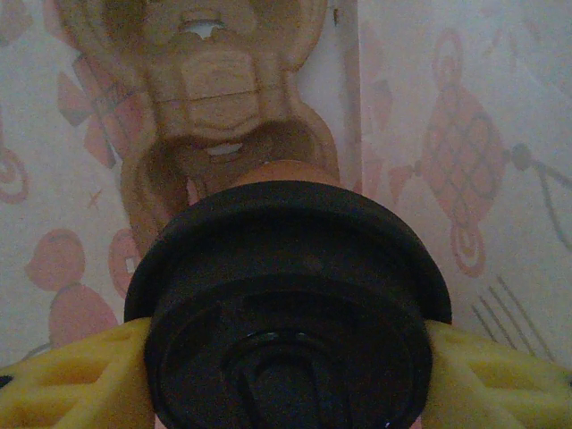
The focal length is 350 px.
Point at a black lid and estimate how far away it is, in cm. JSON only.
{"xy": [289, 294], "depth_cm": 6.8}
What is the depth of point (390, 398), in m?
0.079
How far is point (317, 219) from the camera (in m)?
0.076
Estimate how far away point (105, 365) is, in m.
0.069
